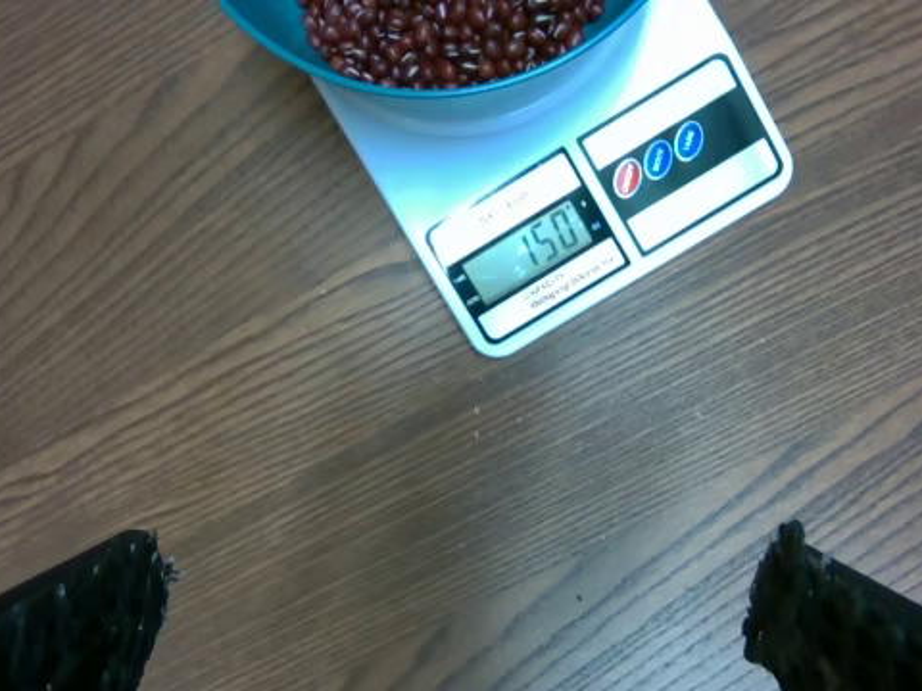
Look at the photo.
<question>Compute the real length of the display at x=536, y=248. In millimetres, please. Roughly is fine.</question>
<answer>52</answer>
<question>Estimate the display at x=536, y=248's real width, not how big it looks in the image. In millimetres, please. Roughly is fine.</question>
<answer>21</answer>
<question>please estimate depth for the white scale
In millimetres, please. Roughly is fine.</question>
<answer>256</answer>
